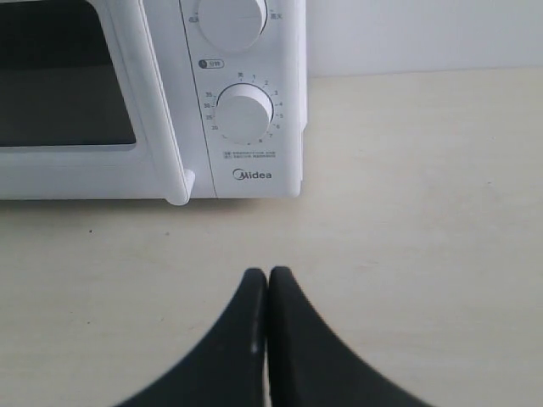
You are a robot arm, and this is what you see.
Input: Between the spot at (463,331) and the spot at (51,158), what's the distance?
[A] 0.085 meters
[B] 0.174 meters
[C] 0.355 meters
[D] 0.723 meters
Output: [C] 0.355 meters
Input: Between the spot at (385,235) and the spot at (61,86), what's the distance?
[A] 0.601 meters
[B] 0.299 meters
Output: [B] 0.299 meters
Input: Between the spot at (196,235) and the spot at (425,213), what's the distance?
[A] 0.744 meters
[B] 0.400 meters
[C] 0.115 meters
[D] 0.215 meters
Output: [D] 0.215 meters
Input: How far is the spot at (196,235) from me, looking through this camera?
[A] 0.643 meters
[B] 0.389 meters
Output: [B] 0.389 meters
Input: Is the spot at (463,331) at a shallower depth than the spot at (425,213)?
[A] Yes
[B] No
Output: [A] Yes
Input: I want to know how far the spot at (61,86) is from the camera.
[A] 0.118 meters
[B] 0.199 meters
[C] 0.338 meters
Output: [C] 0.338 meters
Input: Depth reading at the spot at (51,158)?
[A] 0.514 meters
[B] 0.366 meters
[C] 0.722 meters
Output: [B] 0.366 meters
